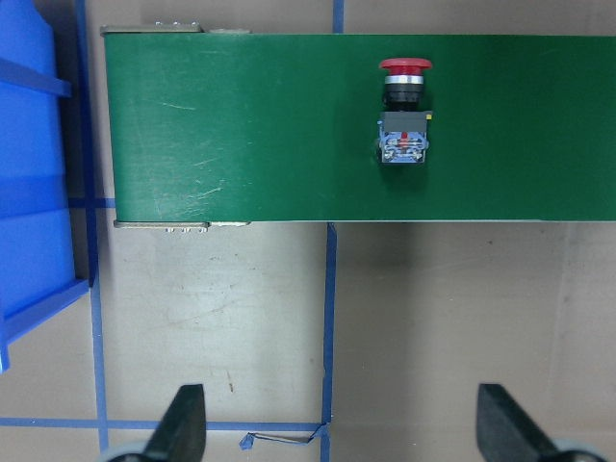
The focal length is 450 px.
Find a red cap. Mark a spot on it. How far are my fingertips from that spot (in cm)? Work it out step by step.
Where the fingertips would meet: pixel (345, 392), depth ≈ 16.0 cm
Red cap: pixel (398, 66), depth ≈ 34.7 cm
Forward = object depth - fingertip depth = 34.7 - 16.0 = 18.7 cm
Right of the fingertips ≈ 5.6 cm
Down from the fingertips ≈ -18.6 cm
Straight-line distance = √(forward² + right² + down²) = √(18.7² + 5.6² + (-18.6)²) = 27.0 cm
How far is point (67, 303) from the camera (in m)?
0.412
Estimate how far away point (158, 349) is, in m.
0.465
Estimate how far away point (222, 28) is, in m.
0.415
